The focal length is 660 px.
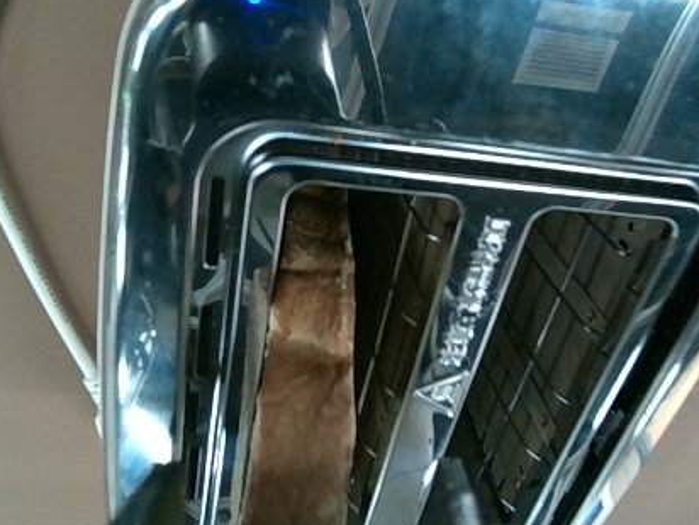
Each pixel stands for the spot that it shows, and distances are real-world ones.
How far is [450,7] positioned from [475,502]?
0.315ft

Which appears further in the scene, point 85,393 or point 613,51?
point 85,393

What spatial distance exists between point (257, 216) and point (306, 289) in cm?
2.3

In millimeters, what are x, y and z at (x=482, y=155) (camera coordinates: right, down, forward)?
(25, -20, 124)

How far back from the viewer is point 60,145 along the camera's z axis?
29.6 cm

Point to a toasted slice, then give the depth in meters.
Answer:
[297, 437], 0.120 meters

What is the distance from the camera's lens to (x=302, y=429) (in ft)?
0.40

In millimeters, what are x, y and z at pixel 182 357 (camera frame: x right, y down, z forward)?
(-36, 20, 141)

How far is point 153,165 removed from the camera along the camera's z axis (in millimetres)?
118

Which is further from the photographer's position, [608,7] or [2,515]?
[2,515]

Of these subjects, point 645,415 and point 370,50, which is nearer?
point 370,50

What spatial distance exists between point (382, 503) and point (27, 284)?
0.23 metres

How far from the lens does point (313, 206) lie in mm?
157

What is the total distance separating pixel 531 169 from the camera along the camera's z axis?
5.04 inches

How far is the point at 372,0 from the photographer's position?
10.5 cm

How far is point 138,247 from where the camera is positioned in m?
0.13

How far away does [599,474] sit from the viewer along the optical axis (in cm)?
18.9

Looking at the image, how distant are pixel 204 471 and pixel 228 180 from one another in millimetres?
81
